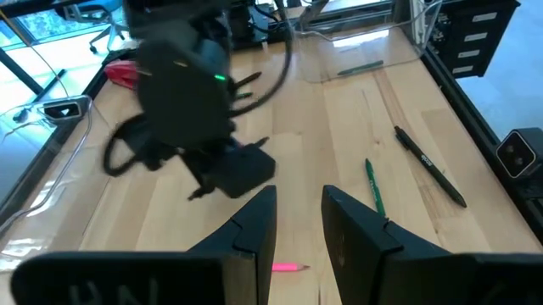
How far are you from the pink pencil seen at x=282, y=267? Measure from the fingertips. 23.3 centimeters.
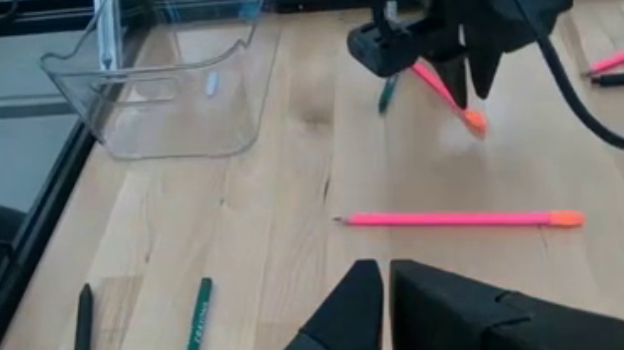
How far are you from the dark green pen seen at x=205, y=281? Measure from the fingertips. 32.5 centimeters.
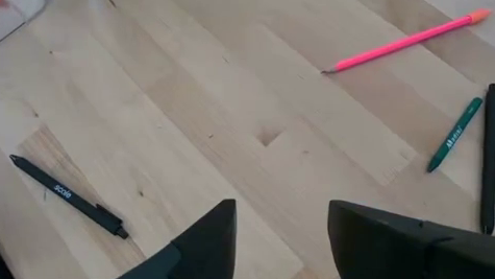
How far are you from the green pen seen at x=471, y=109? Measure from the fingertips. 28.8 centimeters.
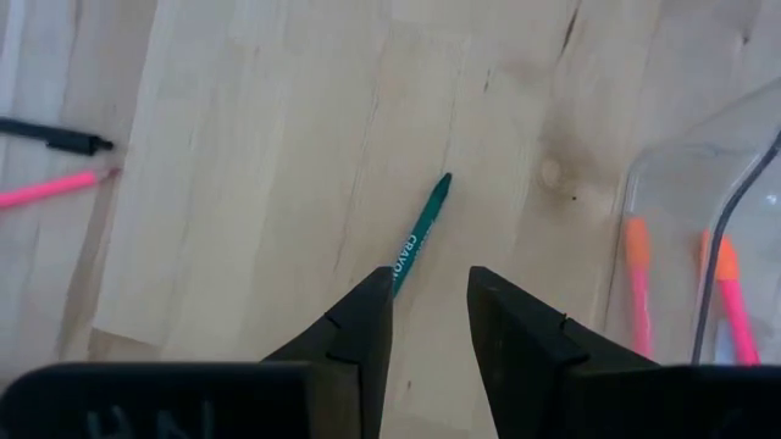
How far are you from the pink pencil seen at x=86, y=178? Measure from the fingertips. 24.2 centimeters.
